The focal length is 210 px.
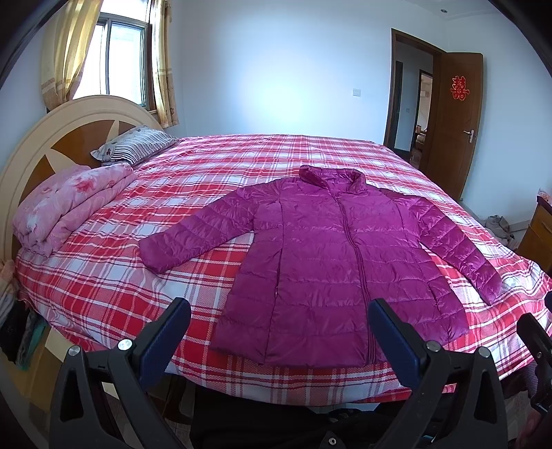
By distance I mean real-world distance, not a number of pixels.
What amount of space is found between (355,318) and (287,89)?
250.2 centimetres

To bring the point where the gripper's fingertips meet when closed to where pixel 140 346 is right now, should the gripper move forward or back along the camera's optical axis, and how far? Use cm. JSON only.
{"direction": "back", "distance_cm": 6.7}

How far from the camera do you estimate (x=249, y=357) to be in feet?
0.841

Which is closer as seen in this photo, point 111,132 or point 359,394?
point 359,394

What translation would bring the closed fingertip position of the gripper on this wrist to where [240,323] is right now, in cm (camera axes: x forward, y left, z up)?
(15.8, 5.3, -8.7)

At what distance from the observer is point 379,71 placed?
67.85 inches

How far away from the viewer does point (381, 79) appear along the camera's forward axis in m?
1.788

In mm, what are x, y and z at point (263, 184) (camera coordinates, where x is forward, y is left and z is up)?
(639, 44, 167)

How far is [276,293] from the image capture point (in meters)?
0.327

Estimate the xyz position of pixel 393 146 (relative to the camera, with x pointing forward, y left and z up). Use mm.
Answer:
(3731, -2454, 1944)

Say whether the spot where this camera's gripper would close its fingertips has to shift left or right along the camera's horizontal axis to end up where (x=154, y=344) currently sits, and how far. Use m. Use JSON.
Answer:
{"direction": "left", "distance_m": 0.049}

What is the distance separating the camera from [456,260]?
0.350 m

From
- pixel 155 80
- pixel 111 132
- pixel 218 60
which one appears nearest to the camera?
pixel 111 132

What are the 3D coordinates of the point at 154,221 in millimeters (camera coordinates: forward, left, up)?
(524, 346, 50)

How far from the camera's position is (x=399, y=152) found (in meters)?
3.861

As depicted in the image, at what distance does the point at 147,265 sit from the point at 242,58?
2535mm

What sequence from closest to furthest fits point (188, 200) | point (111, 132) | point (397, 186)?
point (188, 200) → point (397, 186) → point (111, 132)

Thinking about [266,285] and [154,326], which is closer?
[154,326]

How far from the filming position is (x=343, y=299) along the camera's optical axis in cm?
30.7

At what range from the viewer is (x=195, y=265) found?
1.287 feet

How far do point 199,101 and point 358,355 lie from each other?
2.781m

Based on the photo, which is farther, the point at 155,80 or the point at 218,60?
the point at 218,60

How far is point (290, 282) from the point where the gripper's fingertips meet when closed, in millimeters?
212

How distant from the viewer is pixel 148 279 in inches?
13.86

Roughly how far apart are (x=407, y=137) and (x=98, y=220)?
5037 millimetres

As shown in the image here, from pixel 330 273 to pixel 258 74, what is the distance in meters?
2.488

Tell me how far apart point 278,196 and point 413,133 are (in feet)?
15.312
